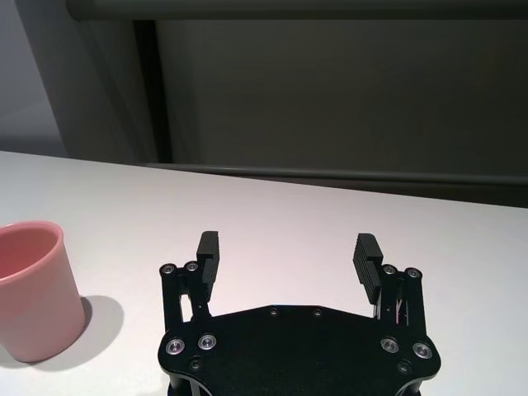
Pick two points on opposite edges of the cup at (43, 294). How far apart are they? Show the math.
True size ≈ 10.0 cm
Edge pixels: (43, 221), (43, 360)
Size in the image = 360 − 221 = 139 px
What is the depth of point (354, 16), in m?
0.580
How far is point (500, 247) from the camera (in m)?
0.345
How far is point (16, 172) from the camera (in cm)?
50.2
